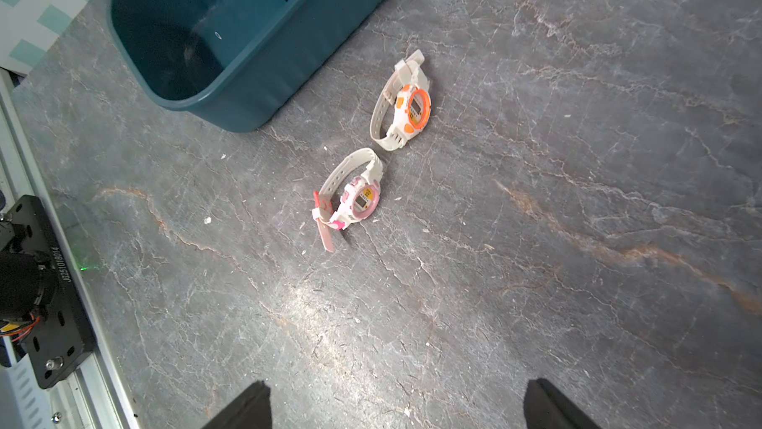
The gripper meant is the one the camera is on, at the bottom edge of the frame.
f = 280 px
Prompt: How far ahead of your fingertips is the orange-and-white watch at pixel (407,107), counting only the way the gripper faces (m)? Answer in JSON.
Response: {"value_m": 0.156}

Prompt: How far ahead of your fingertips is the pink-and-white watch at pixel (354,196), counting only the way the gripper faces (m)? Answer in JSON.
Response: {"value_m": 0.131}

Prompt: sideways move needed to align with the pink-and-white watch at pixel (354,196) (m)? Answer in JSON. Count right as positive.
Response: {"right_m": -0.031}

